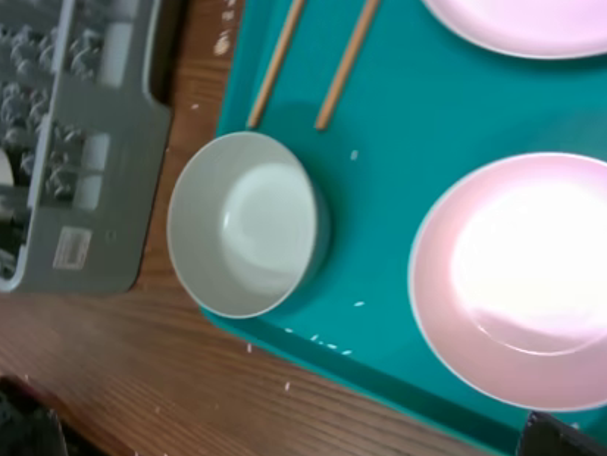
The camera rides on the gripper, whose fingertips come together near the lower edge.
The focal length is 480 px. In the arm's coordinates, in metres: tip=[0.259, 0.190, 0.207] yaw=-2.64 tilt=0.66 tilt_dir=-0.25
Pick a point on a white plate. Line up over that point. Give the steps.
White plate: pixel (543, 28)
Going straight down, the gripper lands at: (459, 327)
Offset right in the picture ≈ 0.040 m
Offset up in the picture ≈ 0.160 m
Picture right, in the arm's axes = (cos(yaw), sin(yaw)) = (cos(-2.64), sin(-2.64)) = (-0.877, -0.481)
Picture up, in the arm's axes = (-sin(yaw), cos(yaw)) = (0.481, -0.877)
Move = offset right × picture right + offset up × picture up = 0.040 × (-0.877, -0.481) + 0.160 × (0.481, -0.877) = (0.042, -0.160) m
Goal = tip + move = (0.259, 0.190) + (0.042, -0.160) = (0.301, 0.030) m
Distance to move = √(0.042² + (-0.160)²) = 0.165 m
Lined up before moving (within 0.02 m)? 0.165 ≥ 0.02, so no
